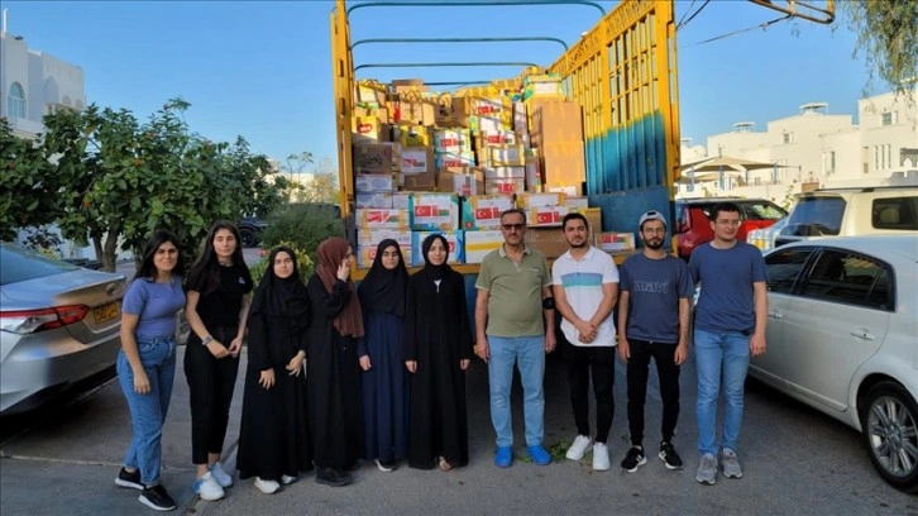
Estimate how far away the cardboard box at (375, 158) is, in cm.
562.1
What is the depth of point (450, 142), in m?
6.957
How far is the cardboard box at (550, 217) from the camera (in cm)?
529.3
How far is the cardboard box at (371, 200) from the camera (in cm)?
527.3
